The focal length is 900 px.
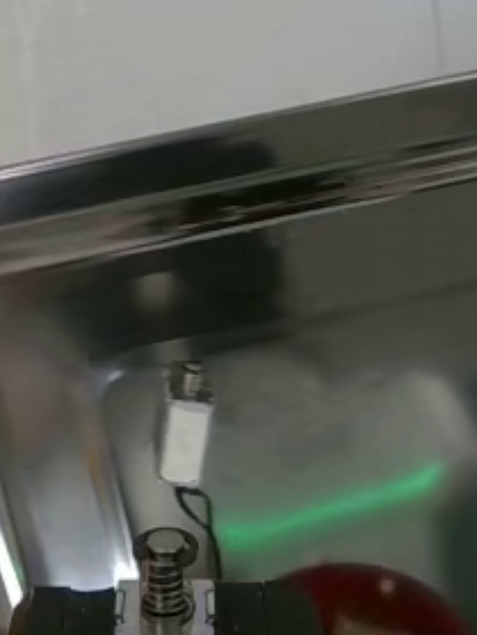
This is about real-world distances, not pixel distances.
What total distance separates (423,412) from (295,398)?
1.27 inches

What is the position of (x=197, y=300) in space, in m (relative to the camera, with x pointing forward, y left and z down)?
(0.214, 0.010, -0.004)

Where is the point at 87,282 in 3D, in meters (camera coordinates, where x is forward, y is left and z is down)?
(0.210, 0.035, -0.008)

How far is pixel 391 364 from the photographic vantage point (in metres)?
0.23

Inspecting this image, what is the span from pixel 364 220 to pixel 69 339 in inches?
2.95

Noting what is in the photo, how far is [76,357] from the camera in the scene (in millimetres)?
216

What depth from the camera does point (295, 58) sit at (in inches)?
7.89

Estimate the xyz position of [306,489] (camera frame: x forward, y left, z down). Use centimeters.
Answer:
(23.4, -1.7, 4.2)

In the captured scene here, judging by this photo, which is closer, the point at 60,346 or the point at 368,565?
the point at 60,346

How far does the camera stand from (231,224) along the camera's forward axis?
0.21 m

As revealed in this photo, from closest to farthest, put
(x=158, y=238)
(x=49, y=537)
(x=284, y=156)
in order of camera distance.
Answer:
(x=284, y=156)
(x=158, y=238)
(x=49, y=537)

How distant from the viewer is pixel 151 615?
10.4cm

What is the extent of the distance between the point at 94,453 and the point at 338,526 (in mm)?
65

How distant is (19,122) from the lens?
198mm

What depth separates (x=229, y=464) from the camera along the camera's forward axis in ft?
0.75

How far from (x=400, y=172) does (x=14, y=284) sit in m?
0.09

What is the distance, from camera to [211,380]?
0.22 metres

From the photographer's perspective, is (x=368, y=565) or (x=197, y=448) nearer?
(x=197, y=448)

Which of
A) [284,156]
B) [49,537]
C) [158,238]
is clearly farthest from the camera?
[49,537]

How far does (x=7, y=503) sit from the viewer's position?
0.23 meters

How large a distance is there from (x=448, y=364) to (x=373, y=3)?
0.293ft

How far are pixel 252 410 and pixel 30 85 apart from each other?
9.4 centimetres
